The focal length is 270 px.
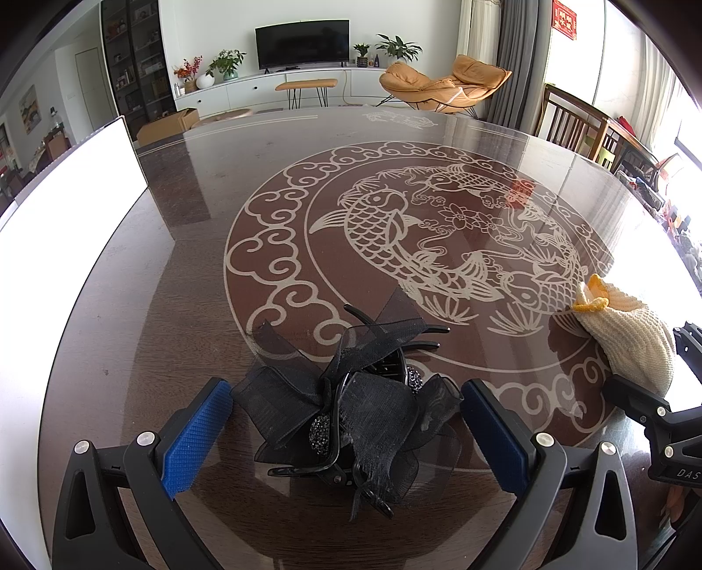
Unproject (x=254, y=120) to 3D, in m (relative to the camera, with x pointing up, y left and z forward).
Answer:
(0.312, 0.152, 0.363)

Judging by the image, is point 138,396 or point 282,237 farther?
point 282,237

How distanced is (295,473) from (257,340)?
0.070 meters

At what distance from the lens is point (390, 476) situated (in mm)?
80

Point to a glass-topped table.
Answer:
(176, 307)

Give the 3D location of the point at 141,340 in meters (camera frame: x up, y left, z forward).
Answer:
(-0.022, 0.124, 0.131)

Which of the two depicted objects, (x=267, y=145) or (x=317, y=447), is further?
(x=267, y=145)

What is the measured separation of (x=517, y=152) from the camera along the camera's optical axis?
31.2cm

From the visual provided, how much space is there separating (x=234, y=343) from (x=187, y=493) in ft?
0.268

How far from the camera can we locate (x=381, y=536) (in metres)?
0.080

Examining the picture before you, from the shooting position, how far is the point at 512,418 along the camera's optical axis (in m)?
0.074

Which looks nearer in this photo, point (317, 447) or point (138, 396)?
point (317, 447)

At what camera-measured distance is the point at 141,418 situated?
0.104 metres

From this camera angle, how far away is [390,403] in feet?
0.292

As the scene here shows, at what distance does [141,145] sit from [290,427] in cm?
314.9

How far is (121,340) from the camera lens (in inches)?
5.12

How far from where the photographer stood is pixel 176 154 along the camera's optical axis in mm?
307

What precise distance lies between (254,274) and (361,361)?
95 mm
